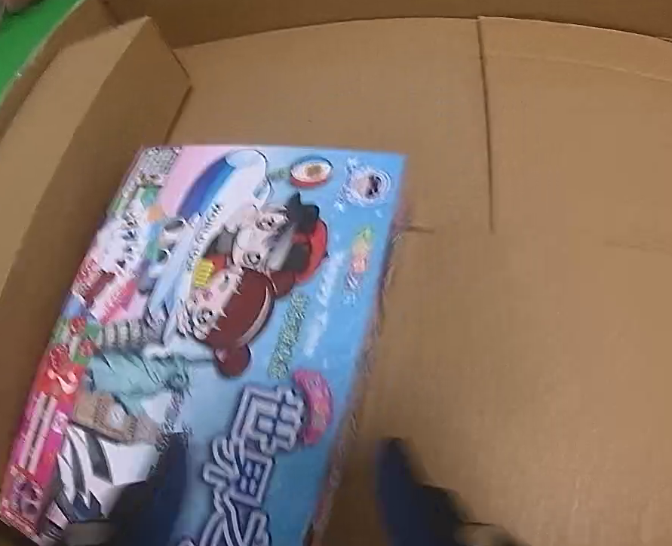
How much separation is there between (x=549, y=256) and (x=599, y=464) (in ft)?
0.282

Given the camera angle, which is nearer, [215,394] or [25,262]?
[215,394]

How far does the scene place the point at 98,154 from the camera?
0.204m

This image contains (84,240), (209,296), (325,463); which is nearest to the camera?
(325,463)

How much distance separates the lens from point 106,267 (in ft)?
0.546

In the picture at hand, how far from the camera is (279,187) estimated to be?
0.537 ft

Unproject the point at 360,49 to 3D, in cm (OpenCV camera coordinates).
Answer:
(1.8, -13.9, 26.6)

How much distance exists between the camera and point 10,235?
0.168 meters

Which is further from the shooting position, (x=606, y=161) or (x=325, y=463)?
(x=606, y=161)

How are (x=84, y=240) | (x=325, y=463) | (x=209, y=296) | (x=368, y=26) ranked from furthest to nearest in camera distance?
(x=368, y=26) > (x=84, y=240) > (x=209, y=296) > (x=325, y=463)

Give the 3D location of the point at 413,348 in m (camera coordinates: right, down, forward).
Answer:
(0.029, 0.028, 0.171)

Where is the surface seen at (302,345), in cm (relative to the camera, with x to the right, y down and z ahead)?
(-1.0, 2.2, 13.7)

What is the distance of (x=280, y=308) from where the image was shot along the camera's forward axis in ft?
0.469

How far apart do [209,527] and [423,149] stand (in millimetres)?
186

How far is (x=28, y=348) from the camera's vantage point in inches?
6.32

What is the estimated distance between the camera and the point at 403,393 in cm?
16.4

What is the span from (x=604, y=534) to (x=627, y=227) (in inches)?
5.08

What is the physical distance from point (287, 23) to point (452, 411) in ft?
0.888

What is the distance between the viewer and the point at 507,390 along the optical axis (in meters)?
0.156

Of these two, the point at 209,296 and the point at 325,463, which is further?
the point at 209,296

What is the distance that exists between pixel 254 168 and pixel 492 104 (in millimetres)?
137

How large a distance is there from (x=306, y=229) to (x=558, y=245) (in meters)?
0.109

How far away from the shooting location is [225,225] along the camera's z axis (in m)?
0.161
